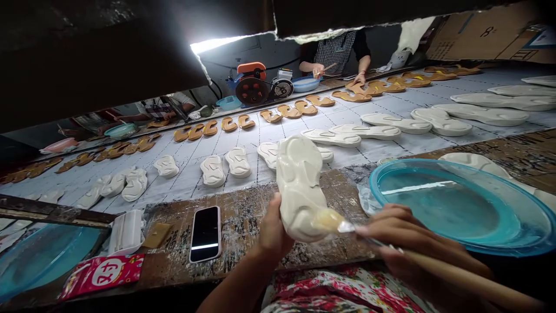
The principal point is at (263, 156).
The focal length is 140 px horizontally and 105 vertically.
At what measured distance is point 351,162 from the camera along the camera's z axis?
19.37 inches

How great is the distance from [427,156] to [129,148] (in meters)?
1.583

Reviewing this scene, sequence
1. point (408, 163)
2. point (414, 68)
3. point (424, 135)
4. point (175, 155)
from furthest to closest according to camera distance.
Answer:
point (414, 68), point (175, 155), point (424, 135), point (408, 163)

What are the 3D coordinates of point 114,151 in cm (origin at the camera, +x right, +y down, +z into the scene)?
(-111.6, -4.8, 103.4)

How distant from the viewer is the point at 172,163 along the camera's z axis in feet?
2.324

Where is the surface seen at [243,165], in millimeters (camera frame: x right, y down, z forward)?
(-82, 44, 547)

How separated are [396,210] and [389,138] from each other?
1.763ft

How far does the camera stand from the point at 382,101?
2.463ft

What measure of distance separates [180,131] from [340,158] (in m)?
1.069

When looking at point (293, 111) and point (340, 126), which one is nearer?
point (340, 126)

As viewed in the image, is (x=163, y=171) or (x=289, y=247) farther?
(x=163, y=171)

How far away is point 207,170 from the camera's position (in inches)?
23.09

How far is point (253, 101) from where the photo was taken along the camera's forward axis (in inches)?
38.71

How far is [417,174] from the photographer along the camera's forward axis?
1.131 ft

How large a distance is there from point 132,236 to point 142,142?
929mm

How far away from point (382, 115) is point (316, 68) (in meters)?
0.597

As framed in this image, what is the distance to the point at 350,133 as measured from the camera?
1.862 ft

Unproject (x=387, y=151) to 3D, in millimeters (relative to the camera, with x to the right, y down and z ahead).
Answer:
(432, -26, 488)

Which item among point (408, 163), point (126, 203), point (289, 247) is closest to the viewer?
point (289, 247)

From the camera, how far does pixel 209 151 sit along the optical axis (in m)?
0.753

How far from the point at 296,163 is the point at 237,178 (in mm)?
348

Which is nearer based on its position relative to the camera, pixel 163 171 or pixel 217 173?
pixel 217 173

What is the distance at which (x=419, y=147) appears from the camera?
474mm
